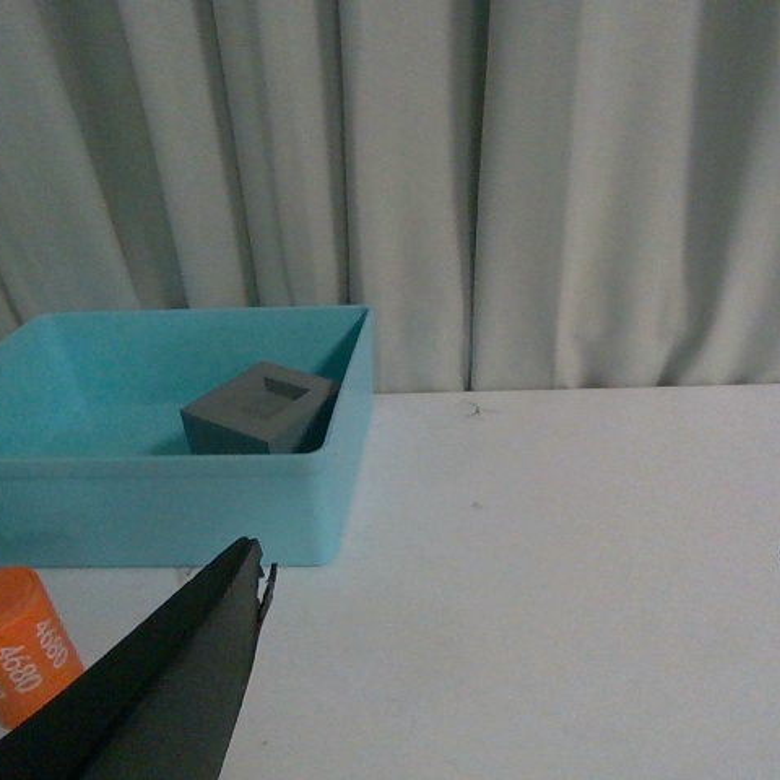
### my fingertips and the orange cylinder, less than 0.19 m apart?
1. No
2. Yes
1.

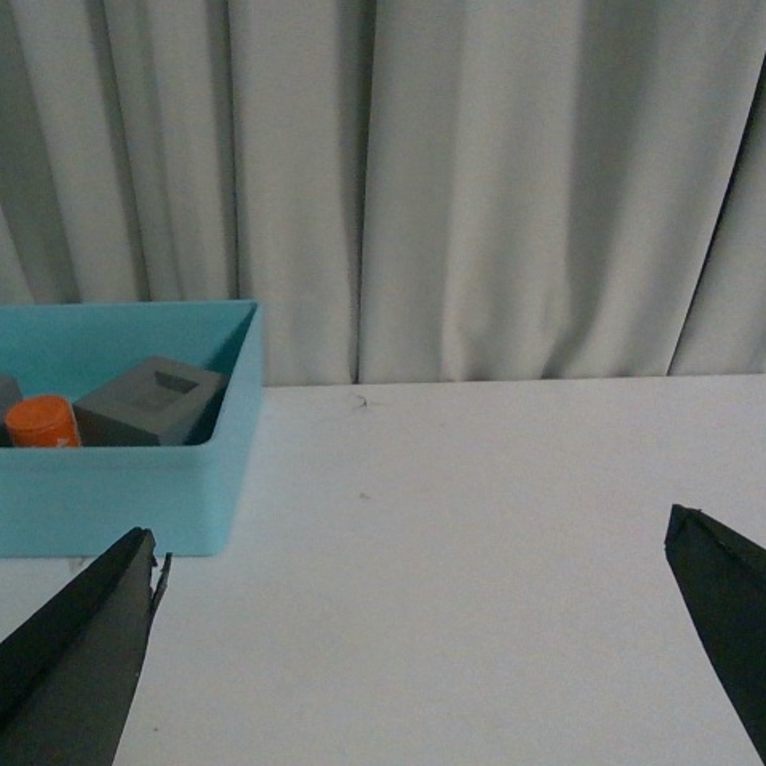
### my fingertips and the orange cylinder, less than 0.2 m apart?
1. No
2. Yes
1.

